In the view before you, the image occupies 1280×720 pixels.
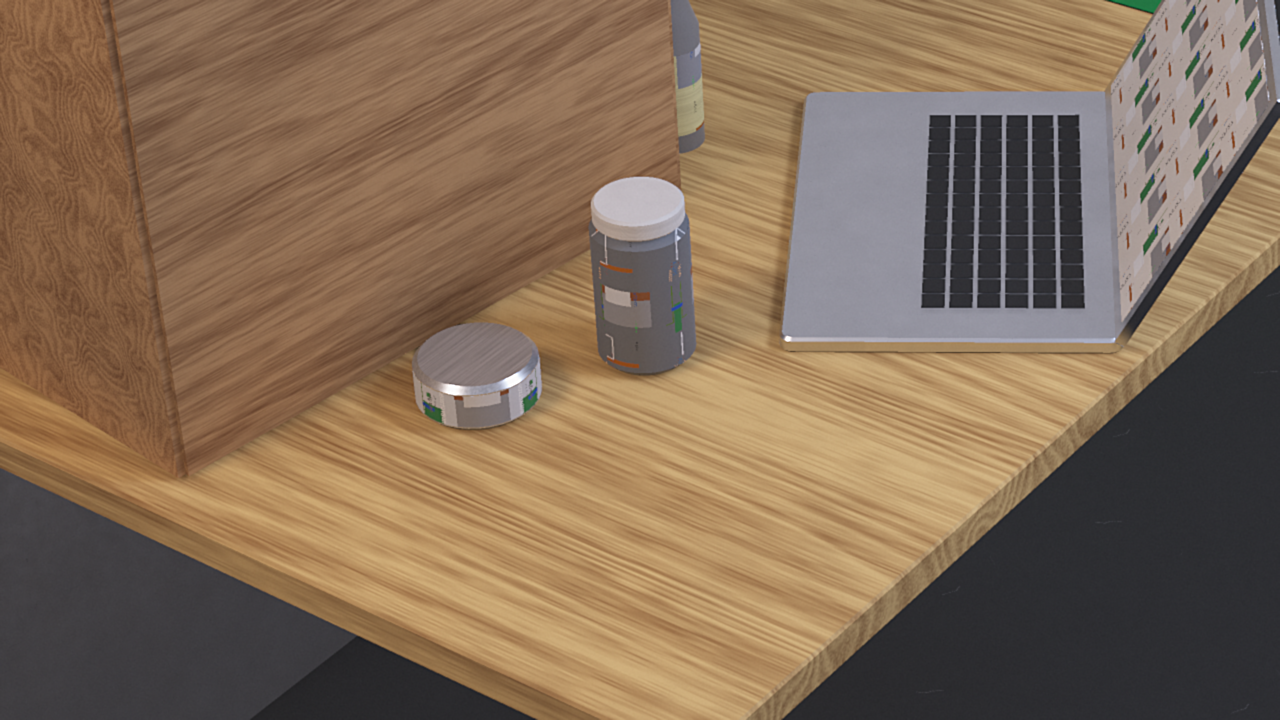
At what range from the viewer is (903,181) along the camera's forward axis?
2447mm

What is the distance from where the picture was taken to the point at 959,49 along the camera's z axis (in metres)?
2.63

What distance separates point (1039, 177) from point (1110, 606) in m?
1.14

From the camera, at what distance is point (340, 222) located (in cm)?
222.1

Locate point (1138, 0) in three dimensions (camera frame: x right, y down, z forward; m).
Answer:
(0.673, -0.485, 4.553)

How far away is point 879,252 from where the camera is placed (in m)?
2.37

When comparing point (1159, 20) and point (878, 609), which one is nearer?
point (878, 609)

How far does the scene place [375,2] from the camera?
2.17 m

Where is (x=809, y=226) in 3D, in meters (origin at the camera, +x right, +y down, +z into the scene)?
(0.121, -0.095, 2.403)

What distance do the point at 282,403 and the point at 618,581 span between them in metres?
0.29

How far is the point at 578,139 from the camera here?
2.36 meters

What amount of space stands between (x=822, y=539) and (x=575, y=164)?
15.33 inches

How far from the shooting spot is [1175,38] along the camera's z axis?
2.42 metres

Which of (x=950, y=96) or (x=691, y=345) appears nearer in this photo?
(x=691, y=345)

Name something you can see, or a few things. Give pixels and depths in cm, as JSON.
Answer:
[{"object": "laptop", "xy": [1025, 196], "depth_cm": 241.9}]

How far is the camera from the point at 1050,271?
2334 mm

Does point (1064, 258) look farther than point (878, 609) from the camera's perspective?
Yes

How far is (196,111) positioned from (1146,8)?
265.7 centimetres
